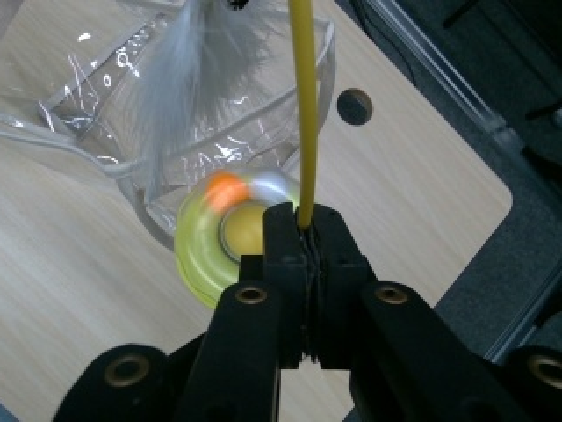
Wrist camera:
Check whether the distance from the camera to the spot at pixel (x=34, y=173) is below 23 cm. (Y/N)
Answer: N
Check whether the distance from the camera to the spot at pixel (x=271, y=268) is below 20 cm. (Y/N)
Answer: Y
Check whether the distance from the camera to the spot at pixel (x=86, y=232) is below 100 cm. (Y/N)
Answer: Y
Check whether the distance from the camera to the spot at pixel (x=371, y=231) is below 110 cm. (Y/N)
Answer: Y
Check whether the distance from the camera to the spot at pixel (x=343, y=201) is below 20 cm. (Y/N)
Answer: N
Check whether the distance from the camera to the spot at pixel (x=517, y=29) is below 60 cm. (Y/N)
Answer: N
